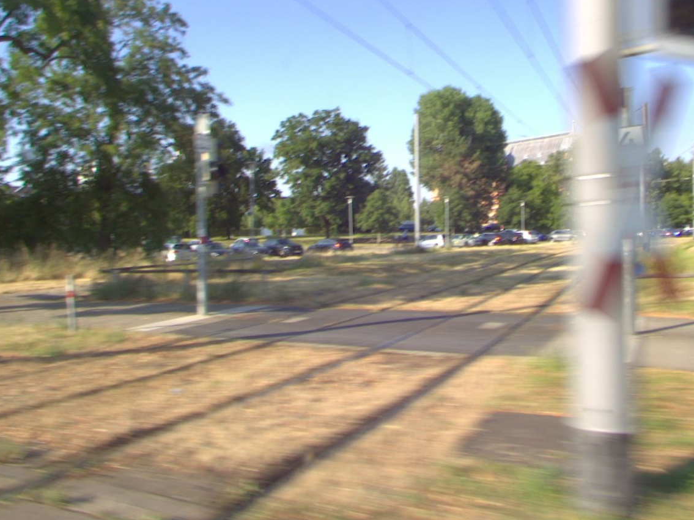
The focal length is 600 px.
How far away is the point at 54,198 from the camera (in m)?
29.5

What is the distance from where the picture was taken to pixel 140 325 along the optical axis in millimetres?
11297

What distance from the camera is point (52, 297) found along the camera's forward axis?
16811mm

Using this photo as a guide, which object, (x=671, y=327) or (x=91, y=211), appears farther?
(x=91, y=211)

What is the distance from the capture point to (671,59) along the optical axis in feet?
8.93

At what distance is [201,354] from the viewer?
8.67m

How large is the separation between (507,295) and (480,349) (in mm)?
7625

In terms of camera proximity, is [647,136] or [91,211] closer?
[647,136]

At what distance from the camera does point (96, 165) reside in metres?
30.8

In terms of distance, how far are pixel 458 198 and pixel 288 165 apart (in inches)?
855

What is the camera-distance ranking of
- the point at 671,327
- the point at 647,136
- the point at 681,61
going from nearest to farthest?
1. the point at 681,61
2. the point at 647,136
3. the point at 671,327

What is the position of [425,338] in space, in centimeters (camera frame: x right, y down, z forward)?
(124, 117, 929)

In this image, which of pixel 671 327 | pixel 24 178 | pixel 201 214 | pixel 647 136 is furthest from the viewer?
pixel 201 214

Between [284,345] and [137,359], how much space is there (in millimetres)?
1978

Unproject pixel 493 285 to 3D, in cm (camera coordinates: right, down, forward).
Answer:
(450, 73, 1811)

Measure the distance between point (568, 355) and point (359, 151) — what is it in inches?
2874

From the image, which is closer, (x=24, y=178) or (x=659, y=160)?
(x=659, y=160)

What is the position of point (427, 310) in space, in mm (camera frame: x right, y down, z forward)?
(1744, 1021, 12715)

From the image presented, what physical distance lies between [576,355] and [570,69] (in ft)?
16.5

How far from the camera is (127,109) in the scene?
26.4 metres

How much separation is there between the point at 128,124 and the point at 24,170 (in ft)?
18.6

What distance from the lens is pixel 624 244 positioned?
2923 millimetres

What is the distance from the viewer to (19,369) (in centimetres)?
775
